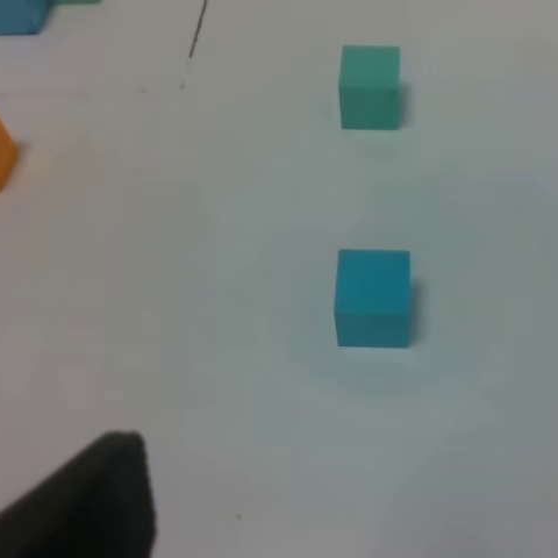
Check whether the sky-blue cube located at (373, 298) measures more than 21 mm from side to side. yes
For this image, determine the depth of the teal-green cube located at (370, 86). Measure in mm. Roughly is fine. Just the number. 475
